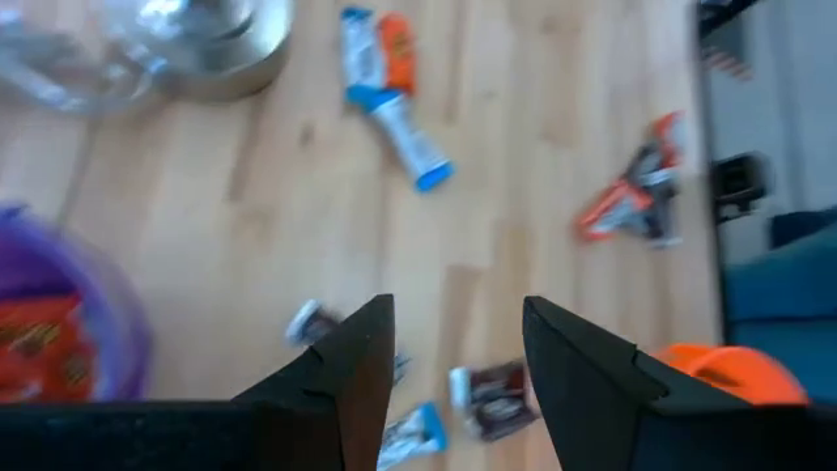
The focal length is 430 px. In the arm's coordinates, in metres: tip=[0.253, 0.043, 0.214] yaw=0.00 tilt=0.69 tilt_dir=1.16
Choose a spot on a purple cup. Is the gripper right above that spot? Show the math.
Purple cup: pixel (59, 261)
Where the gripper would land: (343, 343)
Error right in the picture ≈ -0.134 m
Error up in the picture ≈ 0.026 m
Picture right, in the arm's axes = (cos(yaw), sin(yaw)) = (cos(0.00), sin(0.00)) = (1.000, 0.000)
Picture up, in the arm's axes = (-sin(yaw), cos(yaw)) = (0.000, 1.000)
Move = error right × picture right + error up × picture up = -0.134 × (1.000, 0.000) + 0.026 × (0.000, 1.000) = (-0.134, 0.026) m
Goal = tip + move = (0.253, 0.043) + (-0.134, 0.026) = (0.119, 0.069) m
Length of the move = √((-0.134)² + 0.026²) = 0.136 m
Lined up (within 0.02 m)? 0.136 ≥ 0.02, so no
